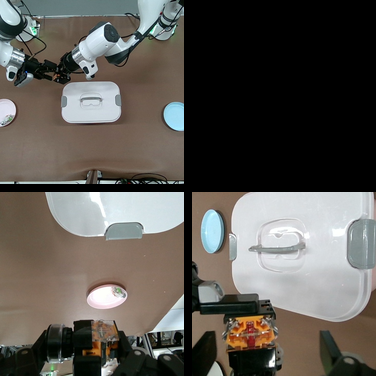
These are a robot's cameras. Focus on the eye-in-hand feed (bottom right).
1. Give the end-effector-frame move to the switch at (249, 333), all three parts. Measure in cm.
1.5 cm to the left; 0.2 cm up; 0.1 cm forward
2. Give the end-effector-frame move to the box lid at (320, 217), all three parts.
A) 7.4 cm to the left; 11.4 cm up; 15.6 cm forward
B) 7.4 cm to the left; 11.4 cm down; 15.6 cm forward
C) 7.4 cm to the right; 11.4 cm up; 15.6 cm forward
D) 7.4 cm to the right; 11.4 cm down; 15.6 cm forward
C
